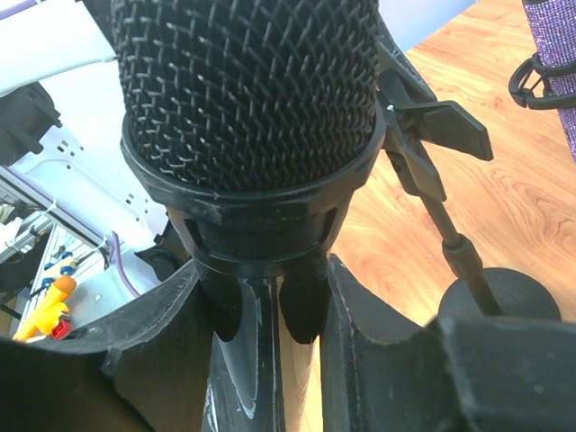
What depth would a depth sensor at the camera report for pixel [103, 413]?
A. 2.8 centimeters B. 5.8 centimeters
B

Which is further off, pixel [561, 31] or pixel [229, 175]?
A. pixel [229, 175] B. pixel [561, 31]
B

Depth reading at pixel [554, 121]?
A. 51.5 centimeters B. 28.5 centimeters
A

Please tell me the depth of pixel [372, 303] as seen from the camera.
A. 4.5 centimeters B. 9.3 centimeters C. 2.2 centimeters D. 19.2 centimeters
B

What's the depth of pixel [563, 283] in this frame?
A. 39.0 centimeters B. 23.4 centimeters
A

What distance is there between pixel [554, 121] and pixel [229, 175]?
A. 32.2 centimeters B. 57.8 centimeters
B

